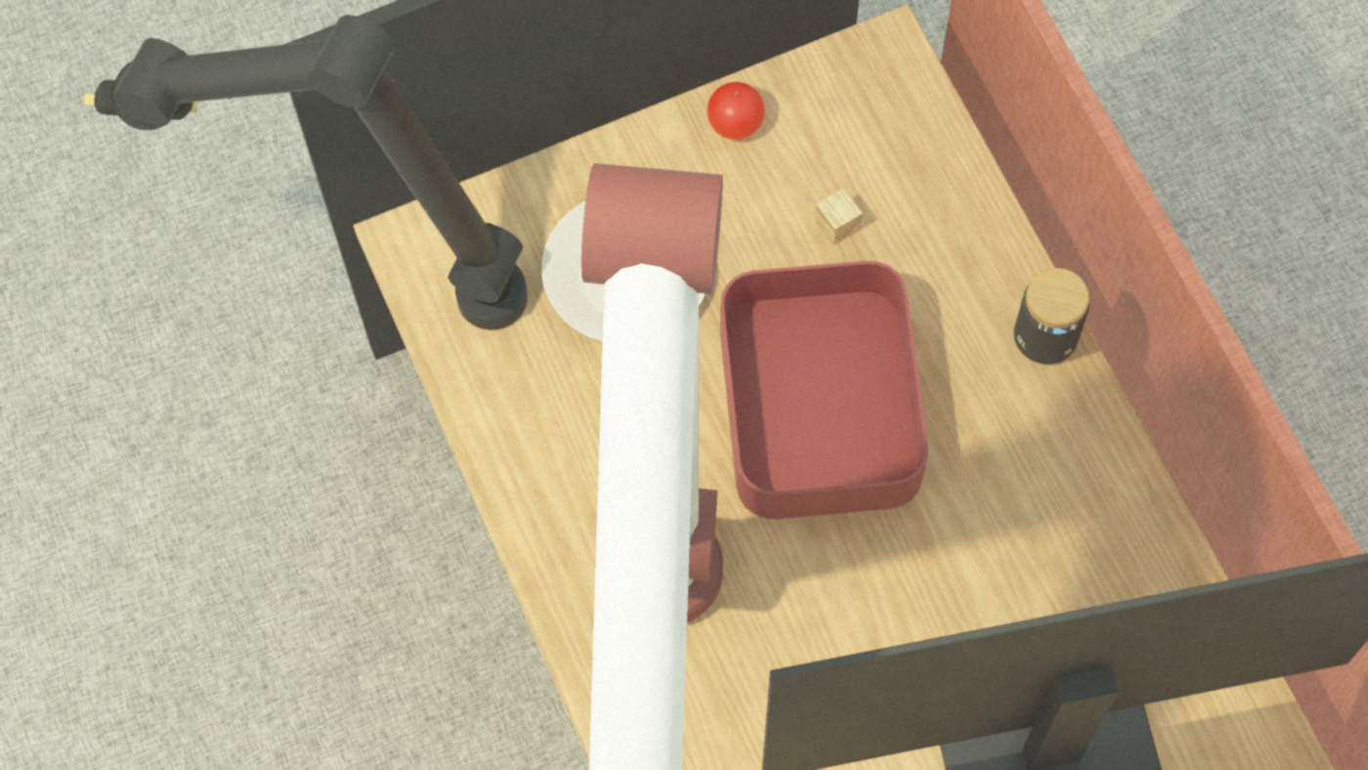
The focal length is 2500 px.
The image puts the bin located at (822, 390) at a depth of 277 cm.
Looking through the camera, the block located at (838, 216) is about 281 cm away.
For the spot at (748, 488) versus the spot at (273, 549), closer to the camera is the spot at (748, 488).
The 3D distance between the block located at (838, 216) and the jar located at (1051, 316) comes to 28 cm.
The range offset of the spot at (411, 383) beyond the jar located at (1051, 316) is 82 cm.
From the lens, the spot at (1127, 530) is about 271 cm away.
The camera is separated from the spot at (920, 398) by 268 cm.
From the lens, the spot at (176, 68) is about 248 cm away.
